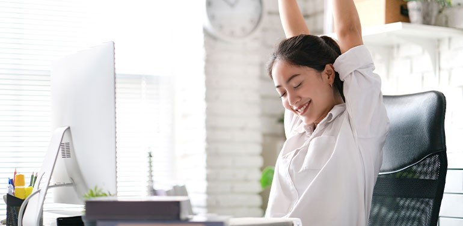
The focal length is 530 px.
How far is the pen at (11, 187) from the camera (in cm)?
148.9
